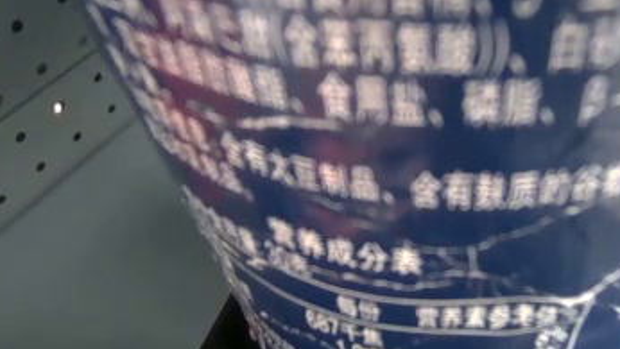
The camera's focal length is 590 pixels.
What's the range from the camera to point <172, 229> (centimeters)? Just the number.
31.8

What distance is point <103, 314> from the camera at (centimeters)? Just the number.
28.9

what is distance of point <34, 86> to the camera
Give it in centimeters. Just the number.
29.3

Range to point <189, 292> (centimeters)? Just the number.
29.5

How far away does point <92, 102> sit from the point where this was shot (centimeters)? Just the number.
32.6

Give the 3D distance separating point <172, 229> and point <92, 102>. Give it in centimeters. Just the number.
7.8

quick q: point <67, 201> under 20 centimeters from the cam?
Nope

